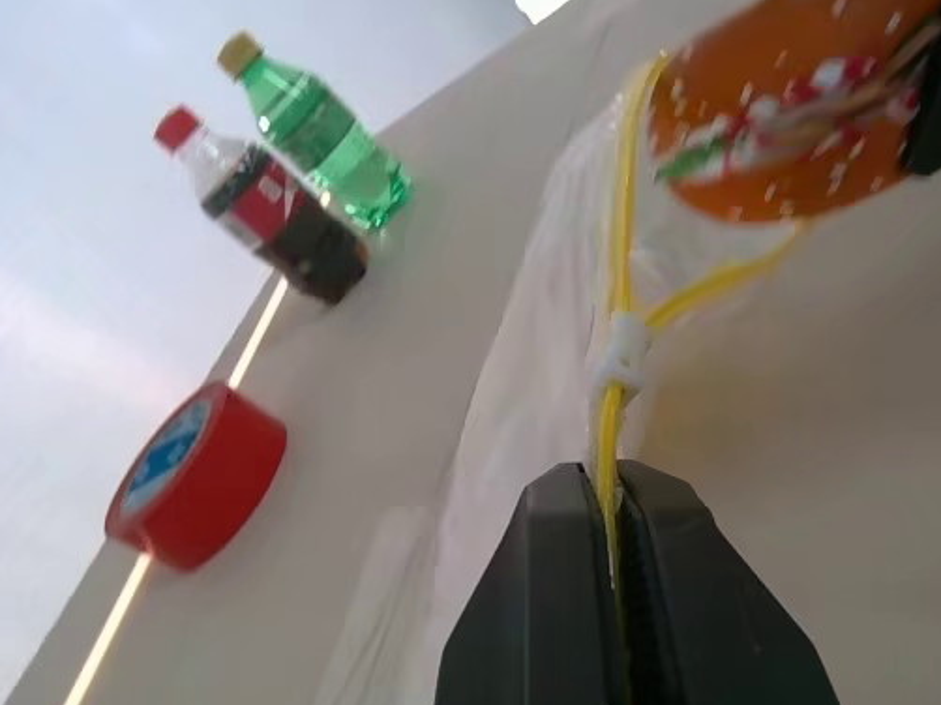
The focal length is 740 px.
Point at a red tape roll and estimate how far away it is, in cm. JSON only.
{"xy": [194, 486], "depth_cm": 40.7}
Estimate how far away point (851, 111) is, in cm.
13.9
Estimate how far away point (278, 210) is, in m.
0.483
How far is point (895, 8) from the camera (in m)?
0.125
